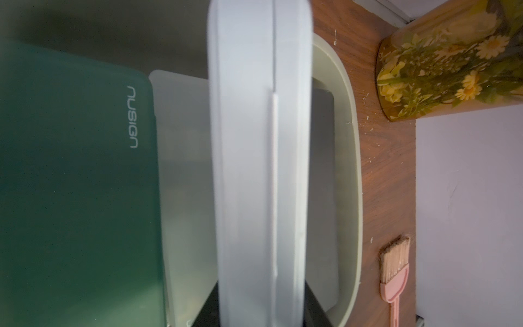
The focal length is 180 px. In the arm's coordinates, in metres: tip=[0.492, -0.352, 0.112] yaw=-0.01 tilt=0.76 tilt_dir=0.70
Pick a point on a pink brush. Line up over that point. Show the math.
Pink brush: at (394, 269)
Where the gripper would land: (224, 247)
Offset right in the picture ≈ 0.403 m
Offset up in the picture ≈ -0.144 m
Picture right, in the arm's axes = (cos(yaw), sin(yaw)) = (cos(-0.01), sin(-0.01)) = (1.000, -0.010)
Picture up, in the arm's axes = (-sin(yaw), cos(yaw)) = (0.010, 1.000)
Move = offset right × picture right + offset up × picture up = 0.403 × (1.000, -0.010) + (-0.144) × (0.010, 1.000) = (0.402, -0.148) m
New position = tip + move = (0.492, -0.352) + (0.402, -0.148) = (0.894, -0.500) m
Length of the move = √(0.402² + (-0.148)²) = 0.428 m
Lined up to begin with (within 0.02 m)? 0.428 ≥ 0.02, so no
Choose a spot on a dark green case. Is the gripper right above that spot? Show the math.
Dark green case: at (79, 184)
Where the gripper would land: (224, 247)
Offset right in the picture ≈ -0.074 m
Offset up in the picture ≈ 0.045 m
Picture right, in the arm's axes = (cos(yaw), sin(yaw)) = (cos(-0.01), sin(-0.01)) = (1.000, -0.010)
Picture up, in the arm's axes = (-sin(yaw), cos(yaw)) = (0.010, 1.000)
Move = offset right × picture right + offset up × picture up = -0.074 × (1.000, -0.010) + 0.045 × (0.010, 1.000) = (-0.074, 0.046) m
New position = tip + move = (0.492, -0.352) + (-0.074, 0.046) = (0.418, -0.306) m
Length of the move = √((-0.074)² + 0.046²) = 0.087 m
Lined up (within 0.02 m)? 0.087 ≥ 0.02, so no
